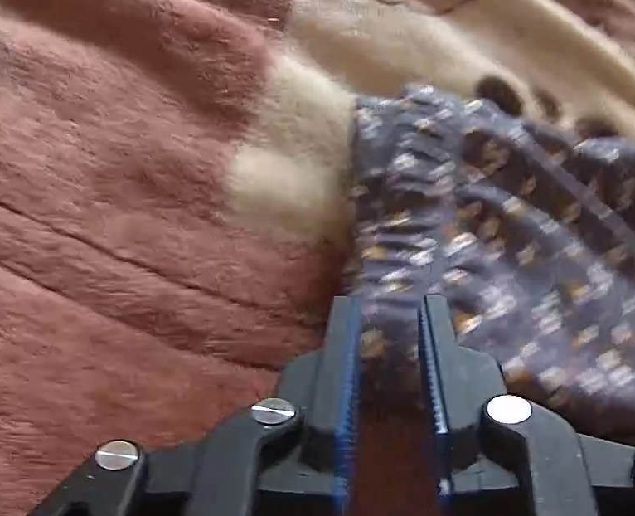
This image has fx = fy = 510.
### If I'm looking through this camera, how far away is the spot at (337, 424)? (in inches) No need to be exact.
3

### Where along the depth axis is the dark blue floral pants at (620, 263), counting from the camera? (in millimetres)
212

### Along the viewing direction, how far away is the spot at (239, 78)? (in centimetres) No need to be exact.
26

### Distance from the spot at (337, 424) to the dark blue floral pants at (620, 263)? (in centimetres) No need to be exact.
20

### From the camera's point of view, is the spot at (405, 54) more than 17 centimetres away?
yes

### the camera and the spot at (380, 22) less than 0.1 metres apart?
no

